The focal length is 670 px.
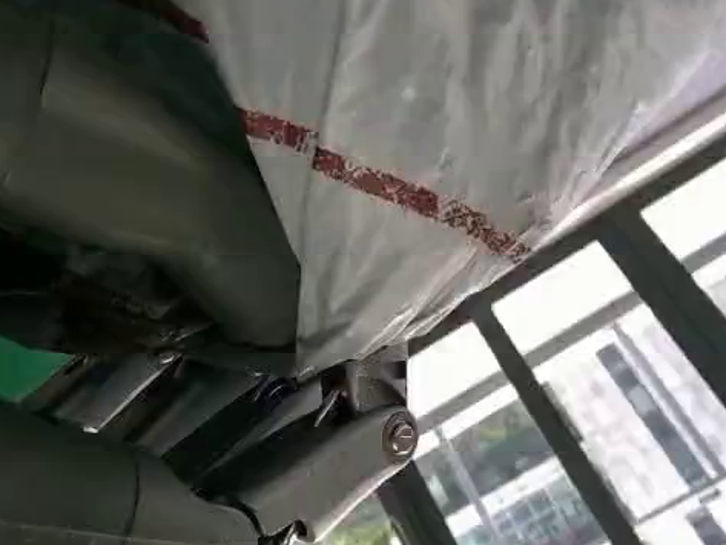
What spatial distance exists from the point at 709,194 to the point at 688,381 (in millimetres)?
648

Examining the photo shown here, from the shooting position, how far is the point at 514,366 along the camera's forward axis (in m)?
2.118

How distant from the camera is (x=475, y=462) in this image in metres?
2.030

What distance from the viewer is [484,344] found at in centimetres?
218.5

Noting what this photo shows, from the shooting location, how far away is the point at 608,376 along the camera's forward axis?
206.1 cm

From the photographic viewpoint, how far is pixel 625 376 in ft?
6.728

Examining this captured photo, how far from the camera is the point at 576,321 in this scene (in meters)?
2.159

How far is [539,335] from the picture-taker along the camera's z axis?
2.167m

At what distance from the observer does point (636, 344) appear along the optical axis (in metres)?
2.083

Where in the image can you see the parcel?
[430, 74]

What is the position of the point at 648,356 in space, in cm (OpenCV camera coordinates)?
(88.4, 26.4, 206.0)

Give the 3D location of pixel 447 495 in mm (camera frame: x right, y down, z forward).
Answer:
(257, 683, 2002)
